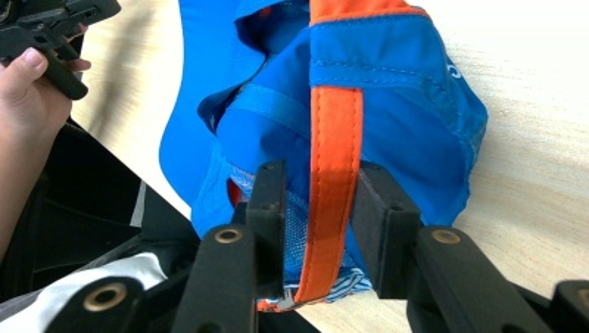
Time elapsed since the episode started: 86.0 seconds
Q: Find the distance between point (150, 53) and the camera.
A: 34.2 centimeters.
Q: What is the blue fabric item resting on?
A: The blue fabric item is resting on a light wood-grain tabletop.
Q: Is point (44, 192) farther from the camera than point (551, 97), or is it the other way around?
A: Point (44, 192).
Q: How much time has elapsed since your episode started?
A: 86.0 seconds have elapsed since the episode started.
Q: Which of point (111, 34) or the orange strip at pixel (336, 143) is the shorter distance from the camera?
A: The orange strip at pixel (336, 143).
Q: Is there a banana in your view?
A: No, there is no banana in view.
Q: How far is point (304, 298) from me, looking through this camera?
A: 12.4 centimeters.
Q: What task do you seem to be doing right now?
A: I seem to be gripping or handling a fabric item by one of its straps.
